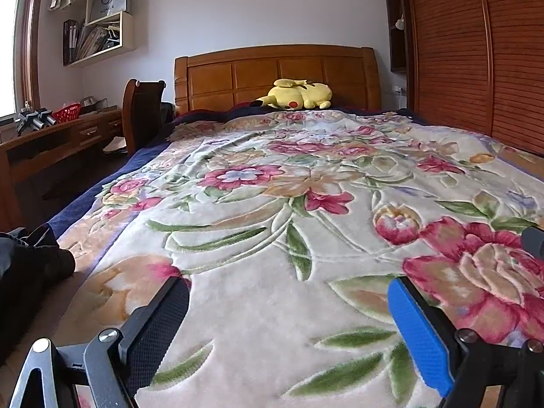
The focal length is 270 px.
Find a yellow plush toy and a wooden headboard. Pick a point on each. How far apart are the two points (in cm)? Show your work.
Yellow plush toy: at (299, 93), depth ≈ 150.5 cm
Wooden headboard: at (276, 74), depth ≈ 163.8 cm
Offset in the image plane ≈ 25.6 cm
Depth offset = 163.8 - 150.5 = 13.3 cm
Straight-line distance = √(offset in the image plane² + depth offset²) = √(25.6² + 13.3²) = 28.8 cm
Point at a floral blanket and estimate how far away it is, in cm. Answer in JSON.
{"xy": [294, 185], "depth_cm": 55.3}
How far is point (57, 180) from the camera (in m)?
1.022
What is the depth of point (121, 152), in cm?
123.1
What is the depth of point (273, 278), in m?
0.295
